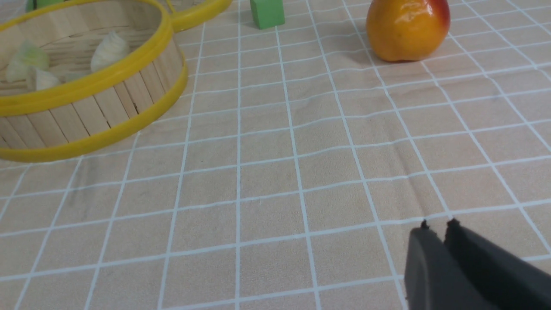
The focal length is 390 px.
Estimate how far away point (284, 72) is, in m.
0.427
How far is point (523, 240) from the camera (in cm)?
24.5
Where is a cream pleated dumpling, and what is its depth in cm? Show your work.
Location: (113, 48)
Opposite edges: (91, 70), (123, 38)
Span in the image = √((123 - 91)² + (70 - 38)²) = 45 px
True span ≈ 4.9 cm
Depth = focal length · true span / span in the image = 390 · 4.9 / 45 = 42.5 cm
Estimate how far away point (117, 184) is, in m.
0.328
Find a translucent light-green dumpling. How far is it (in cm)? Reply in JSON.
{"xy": [29, 56], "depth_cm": 42.5}
